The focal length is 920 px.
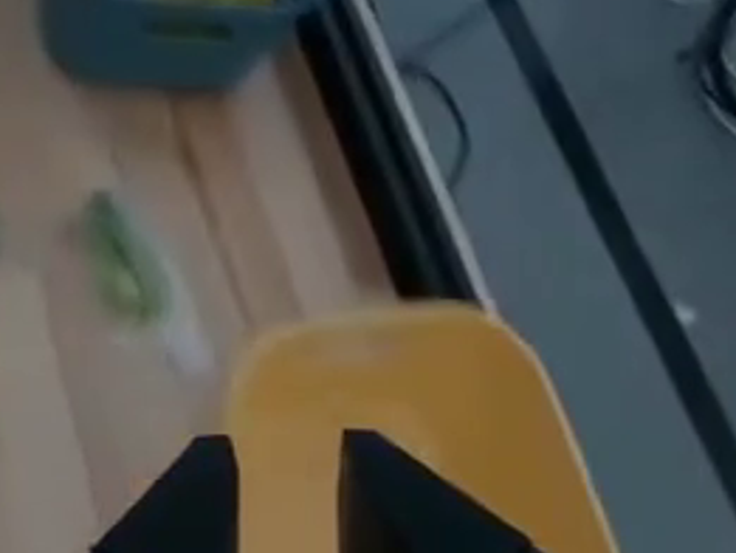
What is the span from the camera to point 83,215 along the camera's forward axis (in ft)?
1.026

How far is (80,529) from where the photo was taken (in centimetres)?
26.5

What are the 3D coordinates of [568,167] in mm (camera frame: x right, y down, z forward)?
(331, -184, 1696)

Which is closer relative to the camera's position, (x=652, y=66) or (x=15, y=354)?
(x=15, y=354)

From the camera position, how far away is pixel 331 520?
11.90 inches

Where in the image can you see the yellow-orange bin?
[424,438]

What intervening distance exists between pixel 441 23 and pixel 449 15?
34mm

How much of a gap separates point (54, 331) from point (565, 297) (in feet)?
4.345

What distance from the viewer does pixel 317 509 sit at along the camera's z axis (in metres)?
0.302

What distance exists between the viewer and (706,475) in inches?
59.15

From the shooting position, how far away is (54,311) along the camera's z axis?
0.293 metres

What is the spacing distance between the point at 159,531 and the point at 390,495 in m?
0.023

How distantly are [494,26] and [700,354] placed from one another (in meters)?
0.685

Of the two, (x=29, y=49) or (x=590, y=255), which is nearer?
(x=29, y=49)

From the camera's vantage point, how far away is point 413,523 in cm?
8.1

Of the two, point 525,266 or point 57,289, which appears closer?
point 57,289

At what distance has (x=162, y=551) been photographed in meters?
0.072

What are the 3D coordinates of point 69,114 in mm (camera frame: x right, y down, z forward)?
(-111, -61, 331)
